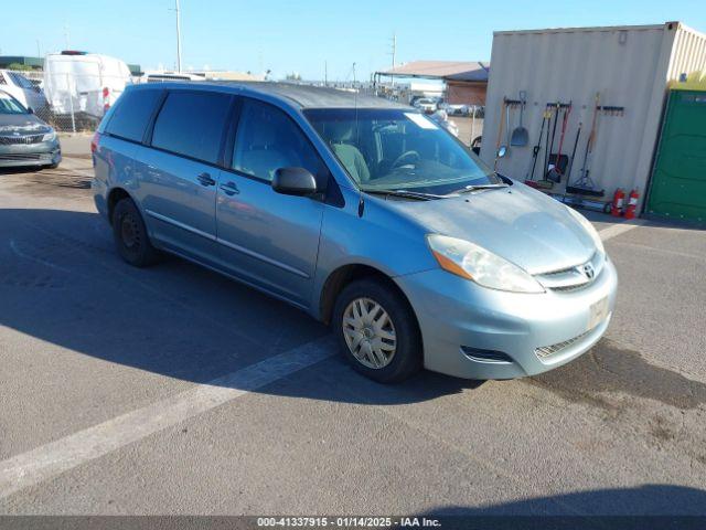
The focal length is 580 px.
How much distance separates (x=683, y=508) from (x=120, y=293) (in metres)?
4.46

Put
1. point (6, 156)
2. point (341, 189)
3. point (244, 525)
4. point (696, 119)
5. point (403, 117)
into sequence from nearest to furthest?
point (244, 525)
point (341, 189)
point (403, 117)
point (696, 119)
point (6, 156)

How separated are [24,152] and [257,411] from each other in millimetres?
10347

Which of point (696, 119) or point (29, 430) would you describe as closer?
point (29, 430)

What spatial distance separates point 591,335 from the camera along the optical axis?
365cm

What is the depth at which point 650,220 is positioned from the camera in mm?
9750

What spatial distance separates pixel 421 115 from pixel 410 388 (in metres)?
2.44

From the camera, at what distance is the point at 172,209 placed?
5.05 meters

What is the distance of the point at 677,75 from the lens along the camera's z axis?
9.73 metres

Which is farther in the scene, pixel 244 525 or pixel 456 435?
pixel 456 435

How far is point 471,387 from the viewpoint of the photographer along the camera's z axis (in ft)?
12.4

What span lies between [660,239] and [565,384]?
5542 mm

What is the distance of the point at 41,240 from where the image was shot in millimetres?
6793

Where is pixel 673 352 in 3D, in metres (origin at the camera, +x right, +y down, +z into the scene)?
(2.44, 0.67, 4.42)

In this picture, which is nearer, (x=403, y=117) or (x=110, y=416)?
(x=110, y=416)

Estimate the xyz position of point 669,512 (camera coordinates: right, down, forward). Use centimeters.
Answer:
(147, 115, 270)

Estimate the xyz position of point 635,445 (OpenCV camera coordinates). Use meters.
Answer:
(1.57, 1.00, 3.21)

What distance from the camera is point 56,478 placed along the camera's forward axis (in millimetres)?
2771

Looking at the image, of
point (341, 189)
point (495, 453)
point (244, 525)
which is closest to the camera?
point (244, 525)

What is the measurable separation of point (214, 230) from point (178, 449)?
2029mm

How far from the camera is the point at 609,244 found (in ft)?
25.8

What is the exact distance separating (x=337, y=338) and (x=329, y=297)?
0.29 m

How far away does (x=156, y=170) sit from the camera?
203 inches
